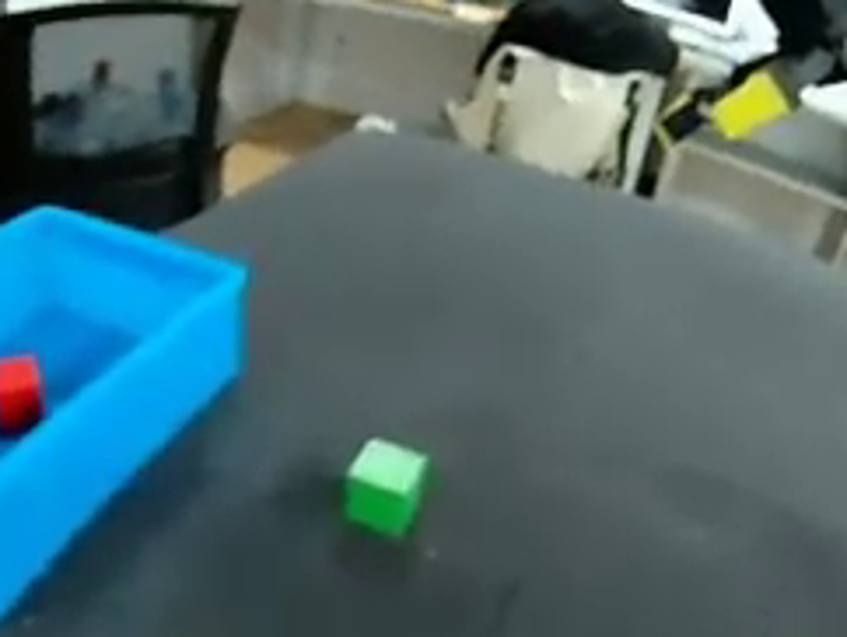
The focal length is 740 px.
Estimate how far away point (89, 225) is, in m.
0.399
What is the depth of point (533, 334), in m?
0.535
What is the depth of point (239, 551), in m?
0.322
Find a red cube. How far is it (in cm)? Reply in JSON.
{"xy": [12, 379], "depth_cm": 33.2}
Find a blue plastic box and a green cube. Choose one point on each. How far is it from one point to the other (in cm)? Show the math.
Blue plastic box: at (131, 316), depth: about 41.9 cm
Green cube: at (386, 481), depth: about 34.0 cm
Gap across the image: about 19.2 cm
Depth gap = 41.9 - 34.0 = 7.9 cm
Distance = sqrt(gap across the image^2 + depth gap^2) = sqrt(19.2^2 + 7.9^2) = 20.8 cm
